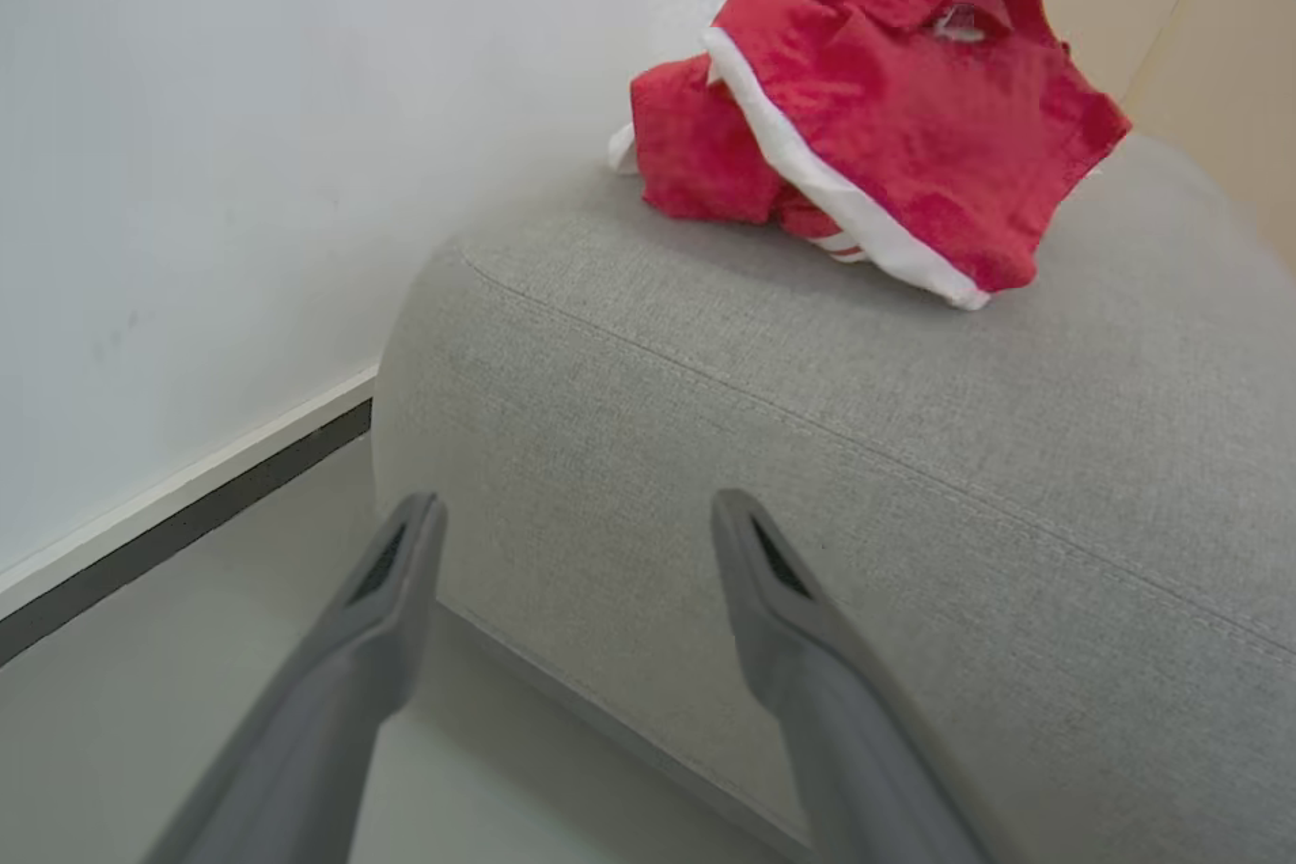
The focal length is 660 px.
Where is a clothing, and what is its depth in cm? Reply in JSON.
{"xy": [887, 117], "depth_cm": 28.1}
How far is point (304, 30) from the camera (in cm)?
45.3
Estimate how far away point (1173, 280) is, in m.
0.35
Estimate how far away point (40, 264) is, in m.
0.38
